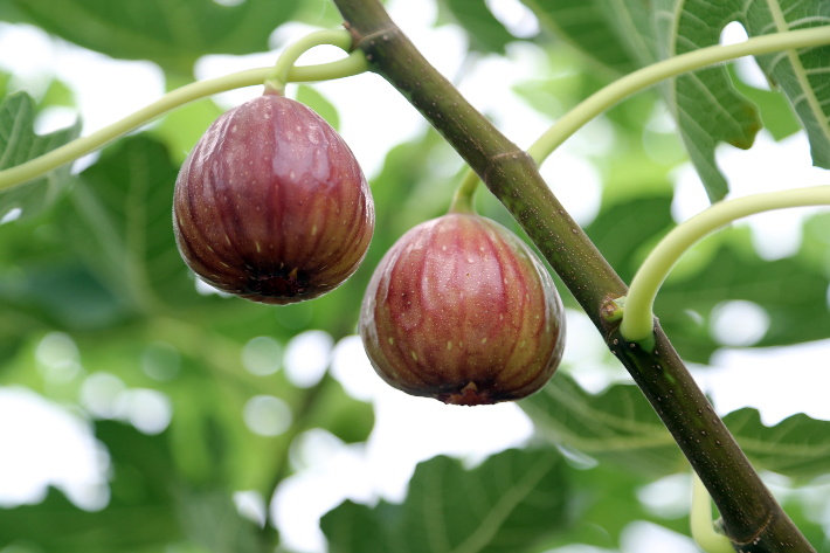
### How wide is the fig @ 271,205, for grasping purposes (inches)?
2.0 in or so.

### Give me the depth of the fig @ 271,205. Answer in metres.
I'd estimate 0.289 m.

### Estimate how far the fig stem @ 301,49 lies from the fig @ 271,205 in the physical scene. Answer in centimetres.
Approximately 4.4 cm.

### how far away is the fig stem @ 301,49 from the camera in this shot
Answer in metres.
Roughly 0.306 m from the viewpoint.

